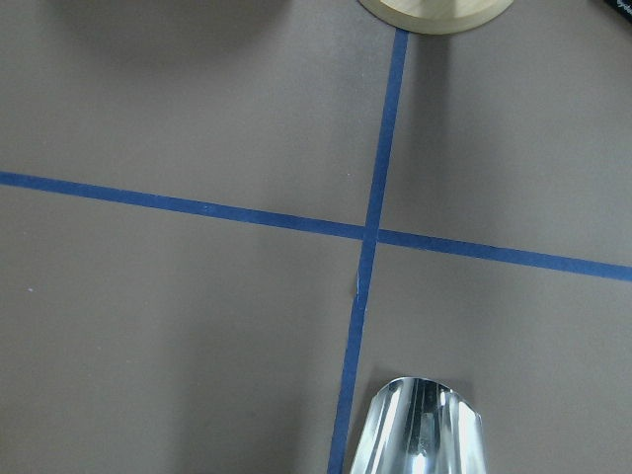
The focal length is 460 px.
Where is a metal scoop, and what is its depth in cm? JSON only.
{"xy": [420, 429], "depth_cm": 30.4}
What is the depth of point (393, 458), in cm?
29.9
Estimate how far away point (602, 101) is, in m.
0.338
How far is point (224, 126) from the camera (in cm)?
34.8
